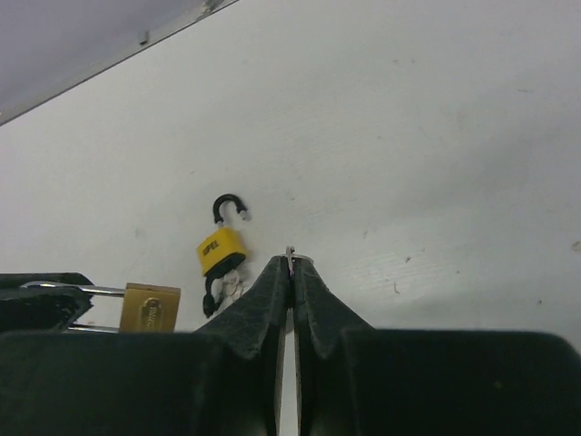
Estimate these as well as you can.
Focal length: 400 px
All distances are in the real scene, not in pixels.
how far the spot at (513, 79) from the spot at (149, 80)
440 millimetres
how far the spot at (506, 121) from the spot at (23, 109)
710 millimetres
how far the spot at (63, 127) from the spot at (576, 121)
643 millimetres
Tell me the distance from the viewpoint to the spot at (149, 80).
536 millimetres
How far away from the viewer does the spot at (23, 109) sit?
652 millimetres
